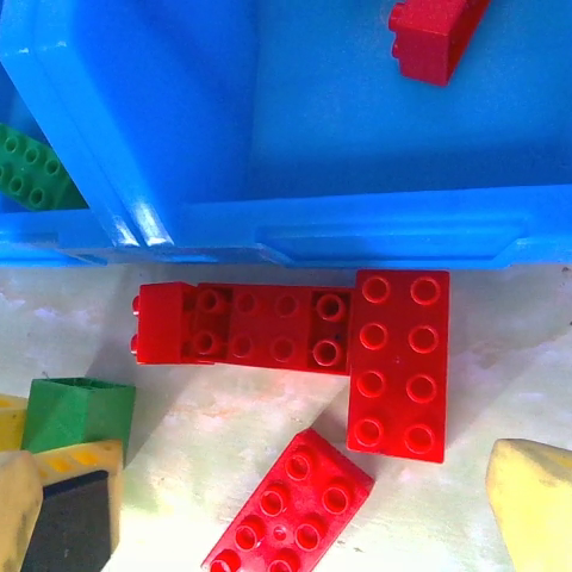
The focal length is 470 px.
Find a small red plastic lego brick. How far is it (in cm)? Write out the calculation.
Location: (310, 495)
Edges: (252, 494), (325, 549)
Size in pixels = √((325 − 252)² + (549 − 494)²) = 91 px
True size ≈ 3.1 cm
Depth = focal length × true size ÷ size in pixels = 470 × 3.1 ÷ 91 = 16.0 cm
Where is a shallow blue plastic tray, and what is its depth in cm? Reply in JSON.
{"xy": [222, 130], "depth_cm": 18.1}
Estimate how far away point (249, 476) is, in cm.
18.9
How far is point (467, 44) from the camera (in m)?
0.179
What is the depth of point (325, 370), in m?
0.167
